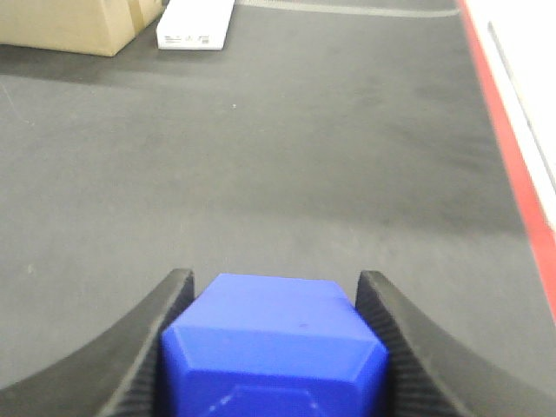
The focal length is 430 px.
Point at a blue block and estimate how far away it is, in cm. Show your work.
Location: (269, 347)
Opposite edges: (162, 345), (382, 345)
Span in pixels = 382 - 162 = 220 px
Physical span ≈ 4.5 cm
Depth = focal length × physical span / span in pixels = 430 × 4.5 / 220 = 8.8 cm
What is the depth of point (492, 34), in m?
1.008
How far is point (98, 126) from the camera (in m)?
0.752
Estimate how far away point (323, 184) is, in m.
0.644
